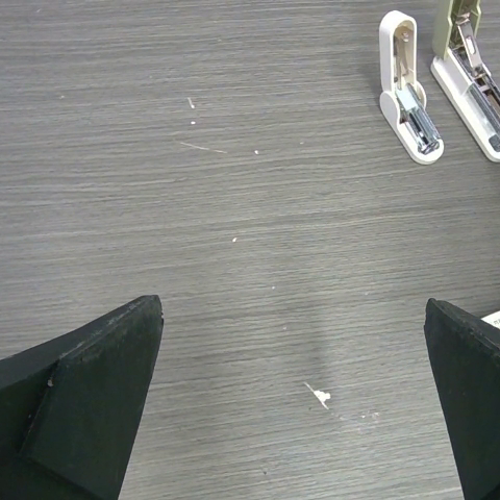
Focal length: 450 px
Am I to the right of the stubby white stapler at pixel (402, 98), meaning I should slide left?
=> no
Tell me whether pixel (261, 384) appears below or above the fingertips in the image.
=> below
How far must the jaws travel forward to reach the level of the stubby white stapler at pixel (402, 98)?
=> 0.228 meters
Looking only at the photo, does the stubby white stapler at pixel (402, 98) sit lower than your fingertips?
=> no
